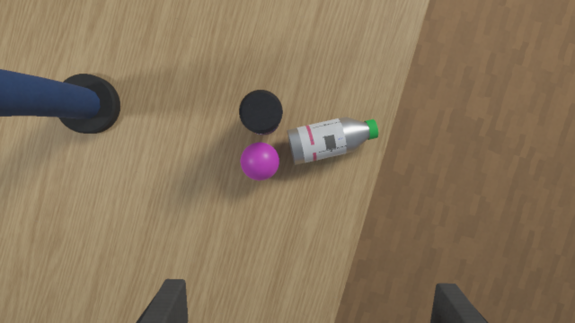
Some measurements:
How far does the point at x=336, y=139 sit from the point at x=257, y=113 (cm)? 13.9 cm
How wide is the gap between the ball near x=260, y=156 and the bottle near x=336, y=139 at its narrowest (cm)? 2.2 cm
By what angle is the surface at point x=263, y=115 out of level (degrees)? 0°
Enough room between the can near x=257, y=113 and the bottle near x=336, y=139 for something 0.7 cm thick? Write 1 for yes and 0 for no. 1
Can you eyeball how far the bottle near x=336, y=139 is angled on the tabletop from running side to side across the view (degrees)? 13°
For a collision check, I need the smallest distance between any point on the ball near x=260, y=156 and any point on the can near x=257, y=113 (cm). 1.1 cm
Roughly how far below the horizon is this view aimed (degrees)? 86°
